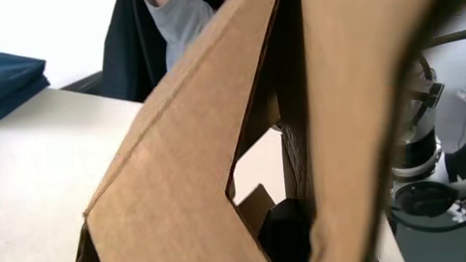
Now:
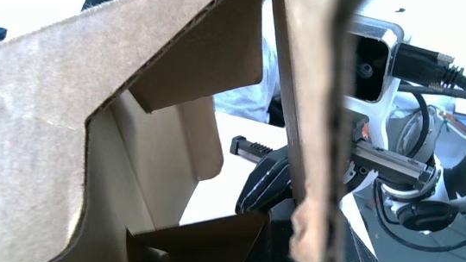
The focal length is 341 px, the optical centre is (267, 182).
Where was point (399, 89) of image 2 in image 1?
hidden
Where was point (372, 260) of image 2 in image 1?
on the gripper
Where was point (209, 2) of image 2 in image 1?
moved
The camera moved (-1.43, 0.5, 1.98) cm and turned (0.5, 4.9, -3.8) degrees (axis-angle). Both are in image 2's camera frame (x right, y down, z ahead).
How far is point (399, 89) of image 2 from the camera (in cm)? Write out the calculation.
In image 1: hidden, so can't triangulate
Estimated depth ≈ 19.7 cm
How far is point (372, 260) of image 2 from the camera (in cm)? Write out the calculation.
In image 1: it moves with the camera, so can't triangulate
Estimated depth ≈ 7.3 cm
